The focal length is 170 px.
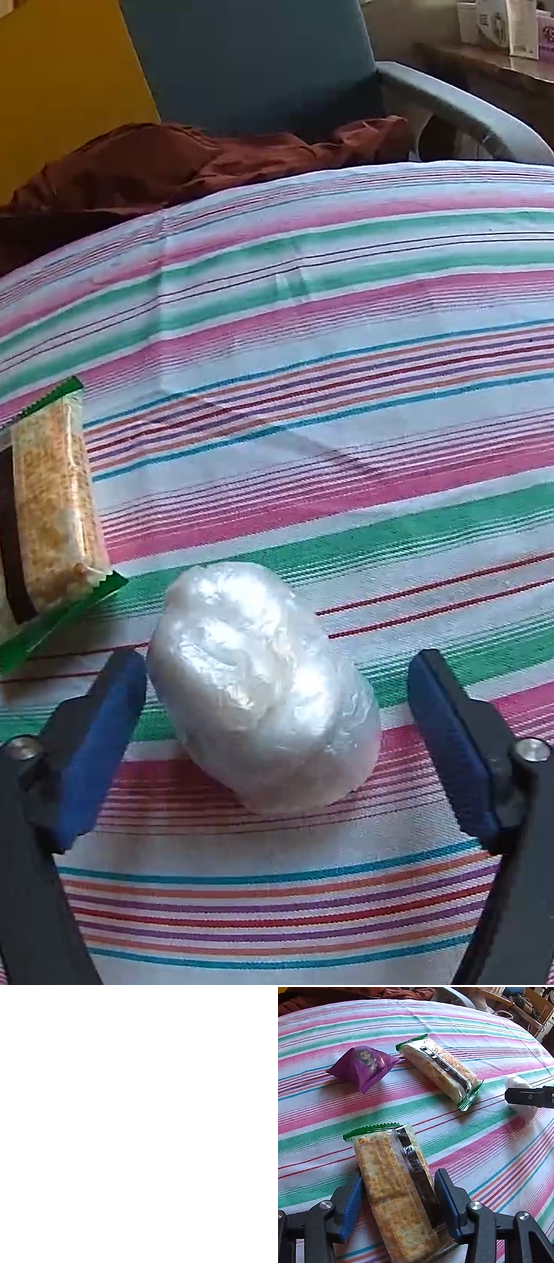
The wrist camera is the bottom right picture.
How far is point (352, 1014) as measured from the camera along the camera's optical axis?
24.0 cm

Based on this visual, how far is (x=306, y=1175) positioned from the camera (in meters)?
0.107

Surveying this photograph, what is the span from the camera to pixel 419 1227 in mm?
92

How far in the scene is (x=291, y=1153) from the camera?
111 millimetres

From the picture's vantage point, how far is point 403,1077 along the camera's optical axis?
0.186 meters

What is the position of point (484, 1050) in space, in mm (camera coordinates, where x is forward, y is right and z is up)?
(280, 129, 136)

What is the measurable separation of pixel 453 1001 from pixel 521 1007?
1213mm

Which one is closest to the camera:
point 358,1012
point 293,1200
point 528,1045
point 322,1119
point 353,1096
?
point 293,1200

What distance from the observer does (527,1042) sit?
42.7 centimetres

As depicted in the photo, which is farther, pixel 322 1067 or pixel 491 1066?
pixel 491 1066

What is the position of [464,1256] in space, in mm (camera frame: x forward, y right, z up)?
(104, 41, -103)

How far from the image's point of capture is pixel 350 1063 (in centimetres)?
14.1

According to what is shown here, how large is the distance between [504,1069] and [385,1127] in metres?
0.249

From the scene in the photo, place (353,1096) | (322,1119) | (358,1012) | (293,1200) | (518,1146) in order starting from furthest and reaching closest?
(358,1012) → (518,1146) → (353,1096) → (322,1119) → (293,1200)

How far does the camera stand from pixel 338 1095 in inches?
5.97

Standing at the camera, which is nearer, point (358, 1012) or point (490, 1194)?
point (490, 1194)

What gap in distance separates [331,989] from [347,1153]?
41.4 cm

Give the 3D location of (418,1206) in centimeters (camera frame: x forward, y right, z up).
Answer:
(9.9, 0.2, -5.1)

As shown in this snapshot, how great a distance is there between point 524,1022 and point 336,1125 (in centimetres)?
206.8

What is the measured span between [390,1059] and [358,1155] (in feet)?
0.320

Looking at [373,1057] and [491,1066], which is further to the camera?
[491,1066]

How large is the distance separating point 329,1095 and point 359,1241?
130 mm

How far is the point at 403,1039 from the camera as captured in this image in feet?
0.752
